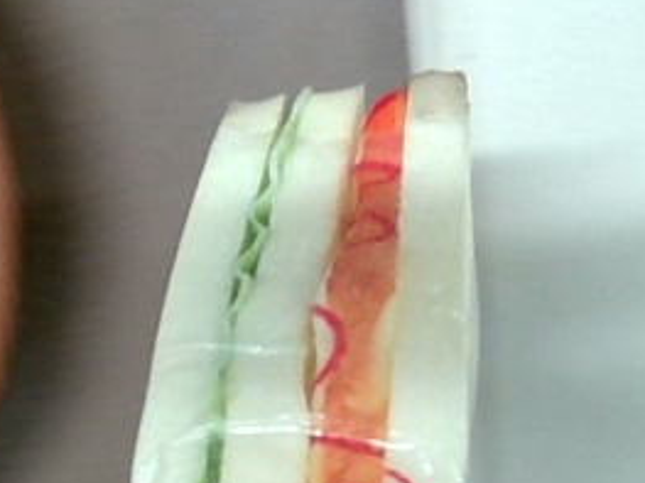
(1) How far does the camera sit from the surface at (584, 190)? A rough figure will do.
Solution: Maybe 31 centimeters.
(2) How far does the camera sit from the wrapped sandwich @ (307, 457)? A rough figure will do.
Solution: Maybe 13 centimeters.
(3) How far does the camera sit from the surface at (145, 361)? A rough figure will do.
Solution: Maybe 34 centimeters.
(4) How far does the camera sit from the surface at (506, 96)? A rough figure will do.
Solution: Maybe 31 centimeters.
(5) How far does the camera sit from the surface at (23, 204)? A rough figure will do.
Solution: Maybe 34 centimeters.
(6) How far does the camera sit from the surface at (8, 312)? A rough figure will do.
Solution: Maybe 28 centimeters.
